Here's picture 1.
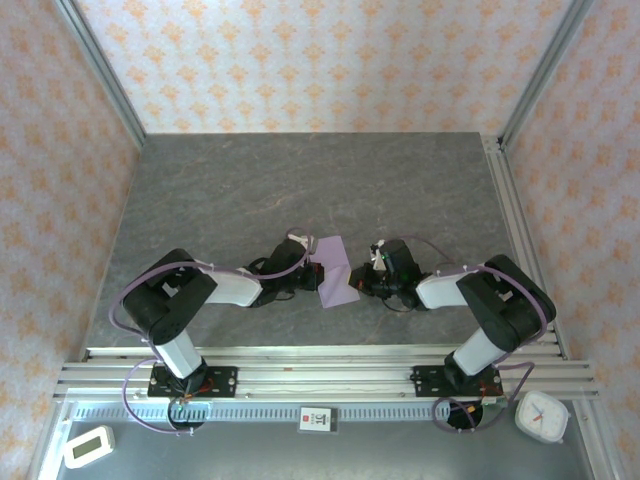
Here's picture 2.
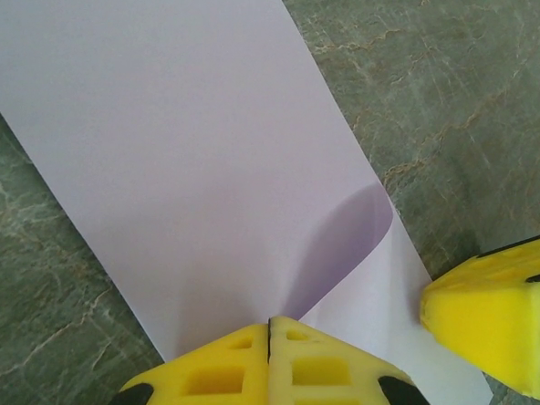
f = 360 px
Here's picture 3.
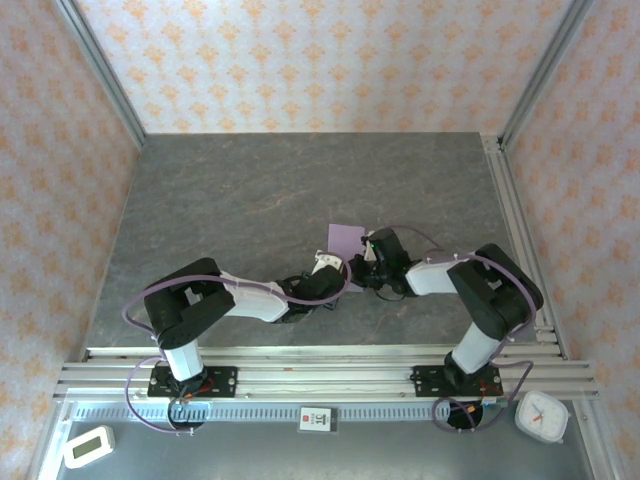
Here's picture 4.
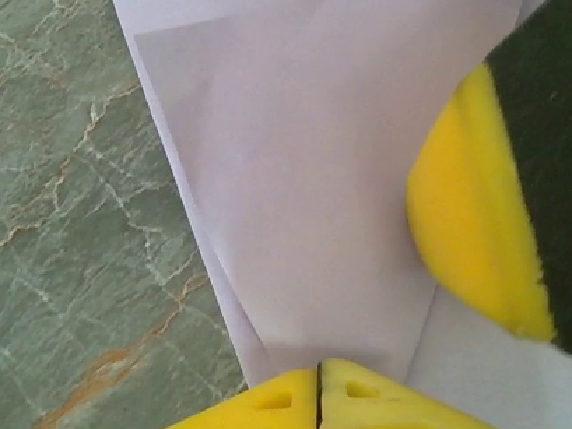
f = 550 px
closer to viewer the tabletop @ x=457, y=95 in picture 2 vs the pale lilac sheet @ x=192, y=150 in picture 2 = the pale lilac sheet
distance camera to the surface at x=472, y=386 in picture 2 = 144 mm
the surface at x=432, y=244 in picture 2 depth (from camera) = 148 mm
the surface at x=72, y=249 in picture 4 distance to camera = 105 mm
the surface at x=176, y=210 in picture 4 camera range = 106 mm
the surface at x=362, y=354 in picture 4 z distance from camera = 98 mm
